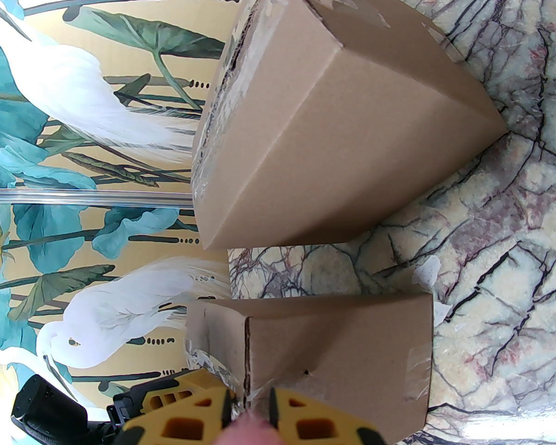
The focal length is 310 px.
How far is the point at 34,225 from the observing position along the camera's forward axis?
0.678 meters

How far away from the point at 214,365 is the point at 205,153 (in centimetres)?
16.8

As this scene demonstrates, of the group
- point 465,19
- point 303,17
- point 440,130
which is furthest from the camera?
point 465,19

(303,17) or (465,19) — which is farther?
(465,19)

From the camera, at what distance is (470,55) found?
182 millimetres

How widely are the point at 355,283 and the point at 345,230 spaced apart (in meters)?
0.071

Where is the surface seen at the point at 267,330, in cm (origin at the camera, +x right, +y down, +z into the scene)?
(-0.5, 6.0, 16.5)

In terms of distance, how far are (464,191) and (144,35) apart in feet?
1.556

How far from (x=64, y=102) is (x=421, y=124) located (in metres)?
0.604

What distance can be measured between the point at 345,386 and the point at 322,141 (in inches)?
5.96

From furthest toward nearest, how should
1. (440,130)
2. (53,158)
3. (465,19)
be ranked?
(53,158) > (465,19) > (440,130)

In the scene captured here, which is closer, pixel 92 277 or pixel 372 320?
pixel 372 320

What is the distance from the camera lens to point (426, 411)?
0.681 ft

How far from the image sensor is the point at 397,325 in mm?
204

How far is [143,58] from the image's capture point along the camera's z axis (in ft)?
1.392

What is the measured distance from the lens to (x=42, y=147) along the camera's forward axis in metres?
0.546

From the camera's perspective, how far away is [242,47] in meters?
0.154

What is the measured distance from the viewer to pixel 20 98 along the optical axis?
1.308 ft

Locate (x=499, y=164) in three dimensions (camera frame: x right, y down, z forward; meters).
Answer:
(0.162, -0.041, 0.175)

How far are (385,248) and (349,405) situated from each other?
6.32 inches

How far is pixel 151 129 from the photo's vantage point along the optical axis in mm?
597

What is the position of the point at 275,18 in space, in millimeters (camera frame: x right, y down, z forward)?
(1, -94, 119)

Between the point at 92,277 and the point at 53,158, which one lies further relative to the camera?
the point at 92,277
